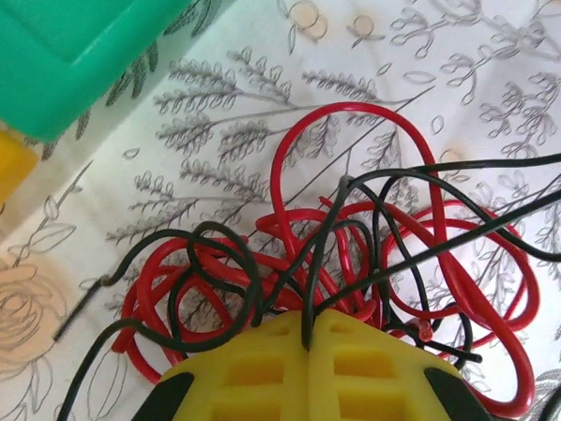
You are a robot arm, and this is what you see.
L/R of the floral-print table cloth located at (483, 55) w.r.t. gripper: right
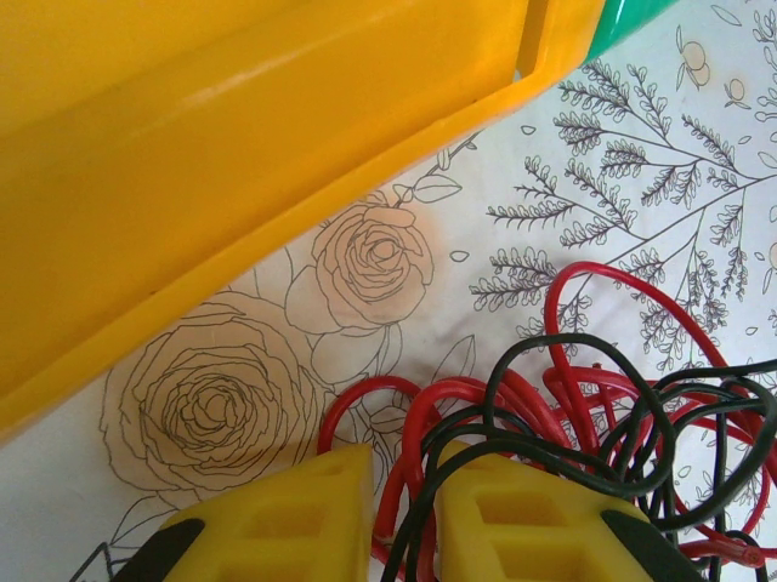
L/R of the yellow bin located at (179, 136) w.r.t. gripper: left
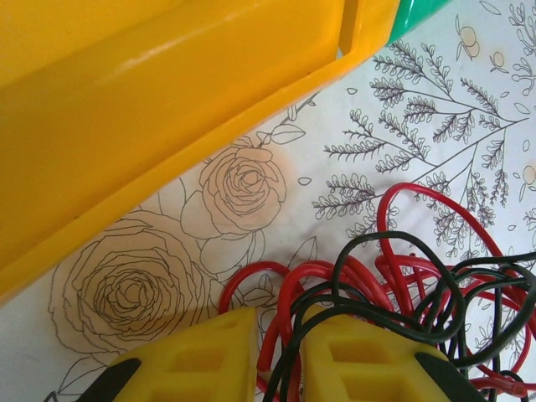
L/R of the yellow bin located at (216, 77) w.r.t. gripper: left
